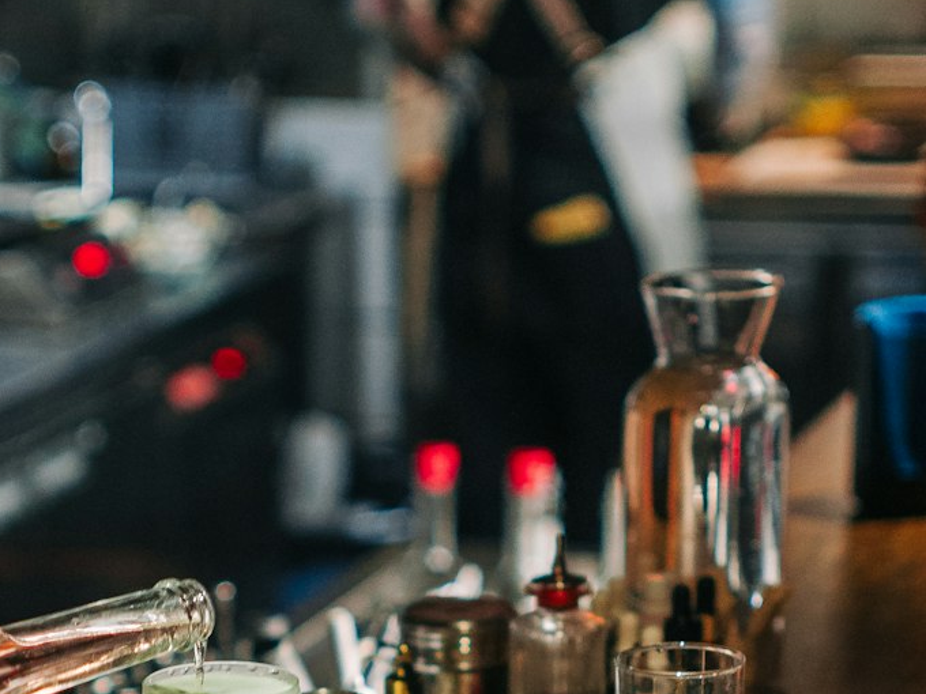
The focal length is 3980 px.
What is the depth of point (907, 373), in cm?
262.7
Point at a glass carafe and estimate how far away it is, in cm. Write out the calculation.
Pixel: (710, 437)
Edges: (710, 270), (738, 610)
Apparent size = √((738 - 710)² + (610 - 270)²) = 341 px
True size ≈ 18.5 cm
Distance from the camera = focal length · true size / apparent size = 3980 · 18.5 / 341 = 215.9 cm
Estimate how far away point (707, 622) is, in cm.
199.0
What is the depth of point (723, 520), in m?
2.164
